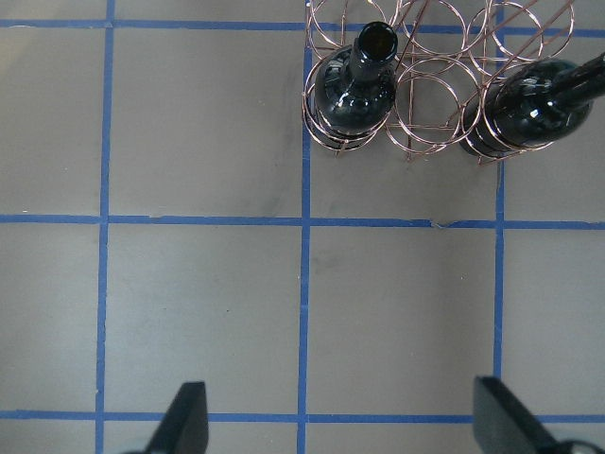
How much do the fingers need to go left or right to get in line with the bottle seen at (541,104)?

7.1 inches to the right

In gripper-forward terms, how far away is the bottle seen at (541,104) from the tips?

8.3 inches

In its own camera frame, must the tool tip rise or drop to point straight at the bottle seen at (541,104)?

up

